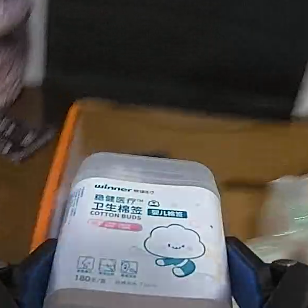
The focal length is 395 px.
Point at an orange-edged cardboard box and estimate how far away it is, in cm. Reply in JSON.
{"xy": [54, 175], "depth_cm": 22.7}
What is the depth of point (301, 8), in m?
0.310
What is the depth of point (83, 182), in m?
0.147
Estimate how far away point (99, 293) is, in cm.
10.9
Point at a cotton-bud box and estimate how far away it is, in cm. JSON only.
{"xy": [138, 238], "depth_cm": 12.6}
